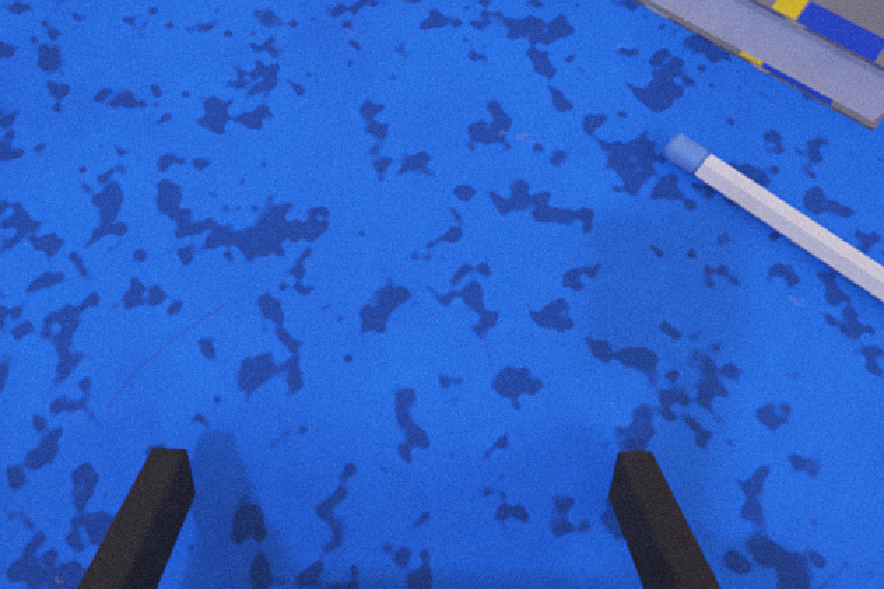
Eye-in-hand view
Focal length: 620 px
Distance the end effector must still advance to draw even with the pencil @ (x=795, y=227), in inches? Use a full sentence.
The gripper's remaining advance to be level with the pencil @ (x=795, y=227) is 1.6 in.
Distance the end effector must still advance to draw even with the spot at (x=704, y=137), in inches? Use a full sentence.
The gripper's remaining advance to be level with the spot at (x=704, y=137) is 2.6 in.
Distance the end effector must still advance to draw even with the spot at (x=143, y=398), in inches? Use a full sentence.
The gripper's remaining advance to be level with the spot at (x=143, y=398) is 0.8 in.
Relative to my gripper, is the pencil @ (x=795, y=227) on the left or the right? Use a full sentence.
The pencil @ (x=795, y=227) is positioned to the gripper's right.
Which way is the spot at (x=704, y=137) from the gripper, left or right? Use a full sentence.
With the gripper as reference, the spot at (x=704, y=137) sits to the right.
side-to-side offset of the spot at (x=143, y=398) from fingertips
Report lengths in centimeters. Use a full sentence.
The lateral offset of the spot at (x=143, y=398) from the gripper fingertips is 6.4 cm to the left.
